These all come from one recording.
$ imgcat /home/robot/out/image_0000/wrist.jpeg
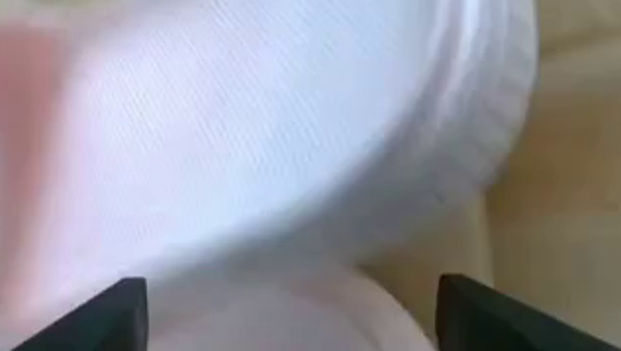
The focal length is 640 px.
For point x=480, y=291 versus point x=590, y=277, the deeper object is point x=590, y=277.
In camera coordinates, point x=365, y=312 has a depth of 8in.
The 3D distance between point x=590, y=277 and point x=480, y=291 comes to 4in.
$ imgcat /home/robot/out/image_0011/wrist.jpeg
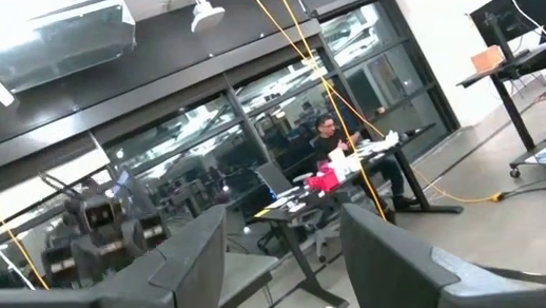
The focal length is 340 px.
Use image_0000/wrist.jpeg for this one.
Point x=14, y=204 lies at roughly 8in from the camera.
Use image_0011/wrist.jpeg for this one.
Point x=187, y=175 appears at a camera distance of 158in.
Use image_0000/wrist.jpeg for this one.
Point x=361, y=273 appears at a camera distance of 8in.
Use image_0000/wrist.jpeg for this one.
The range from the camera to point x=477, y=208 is 8in.
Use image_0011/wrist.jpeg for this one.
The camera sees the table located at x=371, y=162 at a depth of 118in.
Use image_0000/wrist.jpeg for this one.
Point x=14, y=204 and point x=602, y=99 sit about 7in from each other.
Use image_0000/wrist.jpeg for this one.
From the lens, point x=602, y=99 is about 7in away.
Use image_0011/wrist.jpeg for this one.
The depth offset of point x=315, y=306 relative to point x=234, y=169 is -57in.
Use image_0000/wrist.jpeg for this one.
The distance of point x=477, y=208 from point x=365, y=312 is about 2in.
